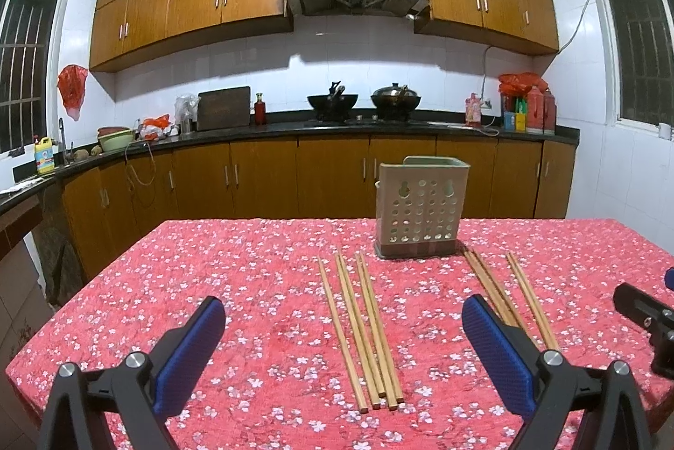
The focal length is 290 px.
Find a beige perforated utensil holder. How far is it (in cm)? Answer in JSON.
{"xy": [419, 194], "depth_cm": 38.4}
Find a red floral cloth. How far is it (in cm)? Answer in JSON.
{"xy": [271, 432], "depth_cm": 16.4}
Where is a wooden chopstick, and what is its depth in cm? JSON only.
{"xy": [360, 259], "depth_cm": 41.4}
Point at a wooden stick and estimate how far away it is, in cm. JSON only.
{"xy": [323, 276], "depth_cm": 36.7}
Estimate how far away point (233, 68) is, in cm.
173.8
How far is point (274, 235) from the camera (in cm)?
49.3
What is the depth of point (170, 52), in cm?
160.5
